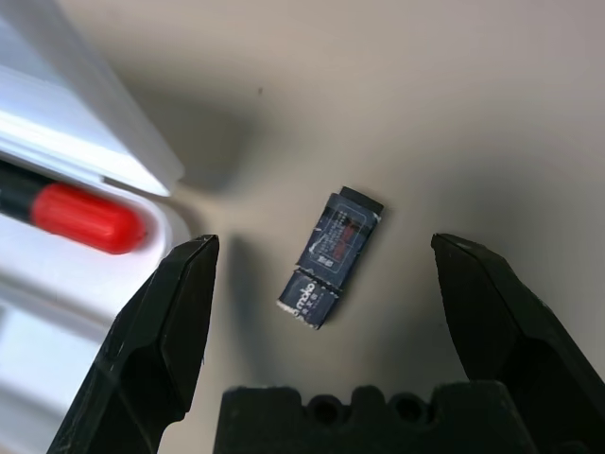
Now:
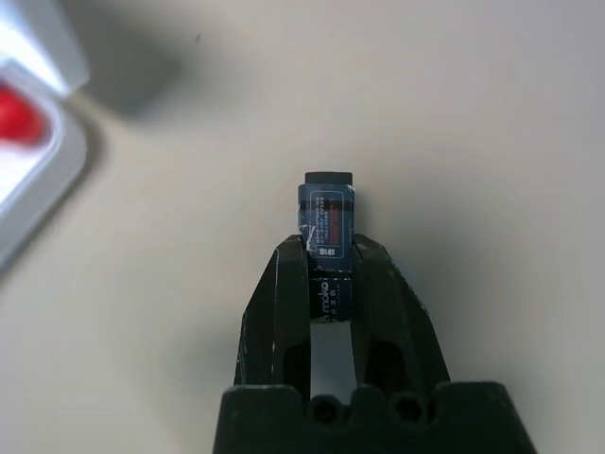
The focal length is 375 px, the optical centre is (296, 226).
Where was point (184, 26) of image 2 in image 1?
[244, 84]
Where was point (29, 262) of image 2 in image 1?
hidden
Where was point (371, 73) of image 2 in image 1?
[450, 68]
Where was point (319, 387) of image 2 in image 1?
hidden
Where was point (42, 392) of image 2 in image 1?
out of view
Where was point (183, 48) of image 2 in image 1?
[250, 106]
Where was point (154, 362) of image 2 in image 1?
hidden
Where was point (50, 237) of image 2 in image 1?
hidden
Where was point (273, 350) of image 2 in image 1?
on the gripper
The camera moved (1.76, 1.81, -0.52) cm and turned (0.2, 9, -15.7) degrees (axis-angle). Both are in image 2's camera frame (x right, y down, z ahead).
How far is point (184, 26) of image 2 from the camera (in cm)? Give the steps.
Same point in image 1: (244, 84)
Lens distortion: small
Corrected for the turn = (244, 84) rotated by (-0.2, -9, 15.7) degrees = (225, 65)
Disparity in x = 225 - 184 = 41 px
Pixels from centre = 225 - 296 = -71 px
Depth = (focal length * move right - pixels from centre * move ahead) / disparity = (375 * 1.76 - (-71) * (-0.52)) / 41 = (660 - 36.92) / 41 = 623.08 / 41 = 15.2 cm
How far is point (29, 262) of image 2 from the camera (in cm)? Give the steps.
Same point in image 1: hidden, so can't triangulate
Depth ~ 12.6 cm
